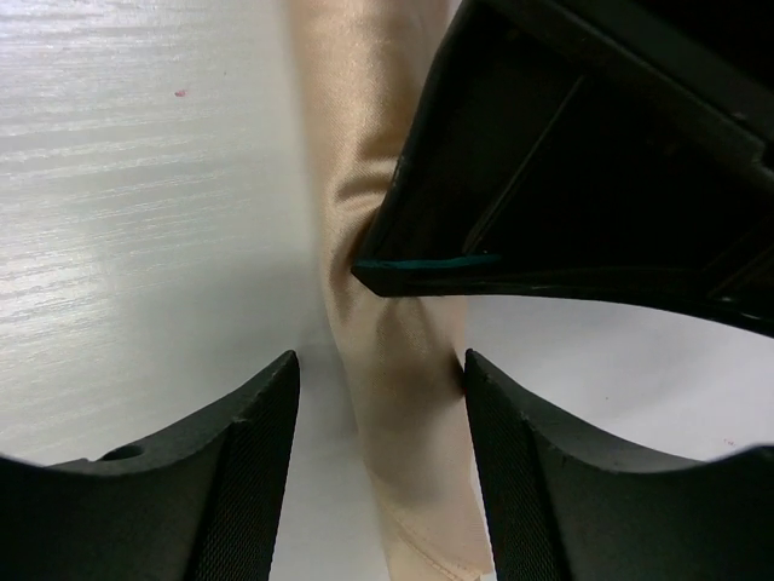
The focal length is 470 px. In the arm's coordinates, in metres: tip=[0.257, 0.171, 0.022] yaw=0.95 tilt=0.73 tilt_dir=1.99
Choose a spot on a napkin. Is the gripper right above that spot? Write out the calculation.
Napkin: pixel (399, 400)
Where the gripper would land: (378, 357)
Gap right in the picture ≈ 0.004 m
Gap up in the picture ≈ -0.013 m
Picture right, in the arm's axes = (cos(yaw), sin(yaw)) = (cos(0.95), sin(0.95)) = (0.582, 0.813)
Picture up, in the arm's axes = (-sin(yaw), cos(yaw)) = (-0.813, 0.582)
Move = gap right * picture right + gap up * picture up = 0.004 * (0.582, 0.813) + (-0.013) * (-0.813, 0.582) = (0.013, -0.004) m
Target = tip + move = (0.257, 0.171) + (0.013, -0.004) = (0.270, 0.167) m
Distance to move = sqrt(0.013^2 + (-0.004)^2) = 0.014 m
Lined up (within 0.02 m)? 0.014 < 0.02, so yes
